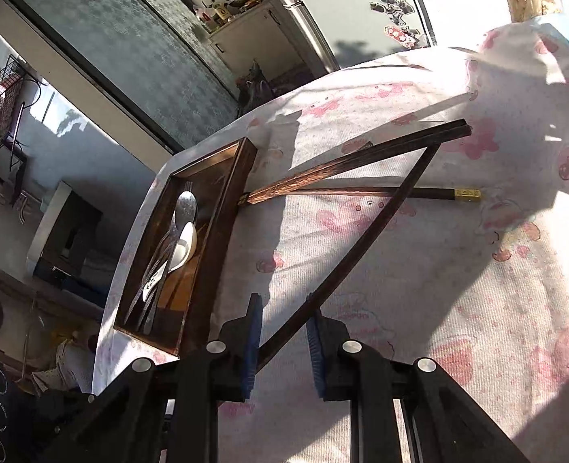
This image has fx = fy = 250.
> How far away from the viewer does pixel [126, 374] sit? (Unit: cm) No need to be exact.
6 centimetres.
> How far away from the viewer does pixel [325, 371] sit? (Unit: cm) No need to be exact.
7 centimetres.
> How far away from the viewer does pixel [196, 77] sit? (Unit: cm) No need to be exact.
128 centimetres.
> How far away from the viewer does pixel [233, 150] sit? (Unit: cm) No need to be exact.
34 centimetres.
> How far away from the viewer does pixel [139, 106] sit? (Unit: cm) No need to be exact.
80 centimetres.
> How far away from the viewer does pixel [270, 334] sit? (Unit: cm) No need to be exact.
19 centimetres.
